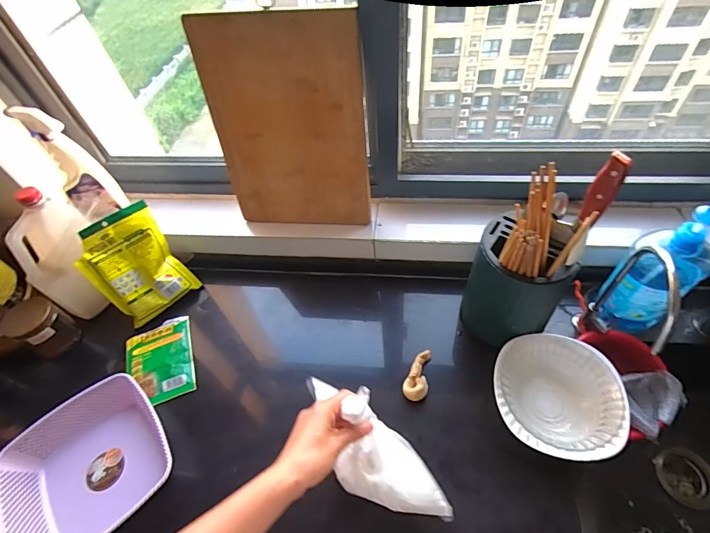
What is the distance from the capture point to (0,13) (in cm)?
60.3

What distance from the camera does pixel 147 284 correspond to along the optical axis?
785mm

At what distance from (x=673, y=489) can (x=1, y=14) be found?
147.6 cm

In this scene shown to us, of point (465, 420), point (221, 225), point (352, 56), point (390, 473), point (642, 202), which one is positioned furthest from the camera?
point (221, 225)

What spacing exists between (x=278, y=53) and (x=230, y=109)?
0.416 ft

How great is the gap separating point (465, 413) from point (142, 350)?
24.86 inches

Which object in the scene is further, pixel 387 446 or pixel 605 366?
pixel 605 366

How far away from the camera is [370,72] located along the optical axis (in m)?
0.603

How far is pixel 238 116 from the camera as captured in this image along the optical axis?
2.151 feet

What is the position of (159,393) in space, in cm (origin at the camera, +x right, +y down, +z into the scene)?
(-35.5, 23.0, 70.4)

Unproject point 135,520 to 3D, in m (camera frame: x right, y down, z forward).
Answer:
(-0.329, 0.380, 0.585)

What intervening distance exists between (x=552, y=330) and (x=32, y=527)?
0.914m

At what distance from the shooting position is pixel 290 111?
643mm

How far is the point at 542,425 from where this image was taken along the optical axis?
1.933 feet

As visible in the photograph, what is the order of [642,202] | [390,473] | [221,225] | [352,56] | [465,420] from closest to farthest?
1. [390,473]
2. [352,56]
3. [465,420]
4. [642,202]
5. [221,225]

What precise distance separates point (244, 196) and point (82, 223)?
0.994 ft

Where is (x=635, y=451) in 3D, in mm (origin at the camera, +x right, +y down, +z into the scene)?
(551, 362, 734)

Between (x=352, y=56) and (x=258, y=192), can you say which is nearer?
(x=352, y=56)

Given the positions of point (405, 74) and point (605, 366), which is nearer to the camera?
point (605, 366)

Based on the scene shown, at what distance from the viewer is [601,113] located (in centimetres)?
69.1

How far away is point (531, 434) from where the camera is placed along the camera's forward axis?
0.553m

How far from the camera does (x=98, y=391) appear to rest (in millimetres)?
678

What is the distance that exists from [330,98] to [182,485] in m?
0.673
